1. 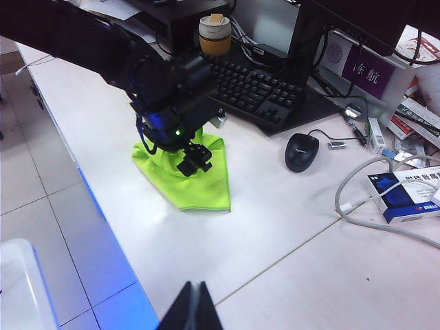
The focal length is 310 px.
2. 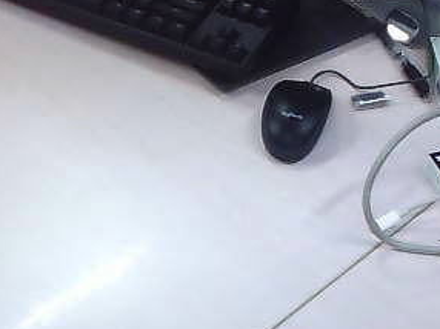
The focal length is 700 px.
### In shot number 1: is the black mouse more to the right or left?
right

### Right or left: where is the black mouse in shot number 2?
right

